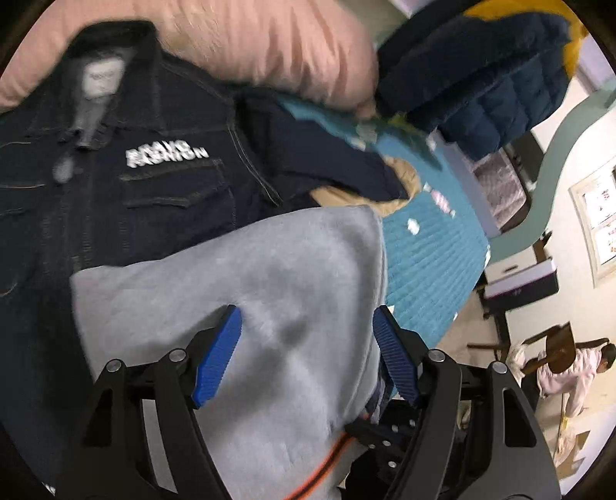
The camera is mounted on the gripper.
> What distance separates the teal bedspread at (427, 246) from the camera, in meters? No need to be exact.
~0.47 meters.
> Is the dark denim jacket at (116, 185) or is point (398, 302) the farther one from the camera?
Point (398, 302).
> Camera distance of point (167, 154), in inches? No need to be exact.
~8 inches.
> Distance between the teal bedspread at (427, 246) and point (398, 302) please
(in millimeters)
~194 millimeters.
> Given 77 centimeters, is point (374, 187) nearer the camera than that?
Yes.
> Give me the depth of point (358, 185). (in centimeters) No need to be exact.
~31 centimeters.
